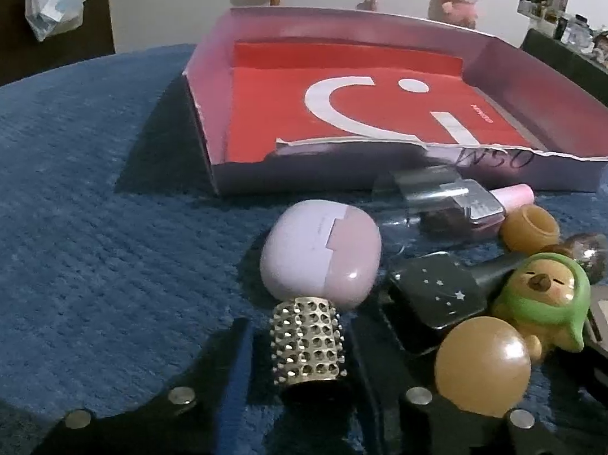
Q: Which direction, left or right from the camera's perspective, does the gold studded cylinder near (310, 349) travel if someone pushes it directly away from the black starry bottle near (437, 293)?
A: left
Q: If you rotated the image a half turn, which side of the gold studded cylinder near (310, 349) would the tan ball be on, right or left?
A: left
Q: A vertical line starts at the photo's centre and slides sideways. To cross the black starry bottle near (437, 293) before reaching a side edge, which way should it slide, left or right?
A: right
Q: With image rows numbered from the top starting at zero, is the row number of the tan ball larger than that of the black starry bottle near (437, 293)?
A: yes
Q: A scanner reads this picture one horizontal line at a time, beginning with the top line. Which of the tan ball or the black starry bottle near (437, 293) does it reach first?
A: the black starry bottle
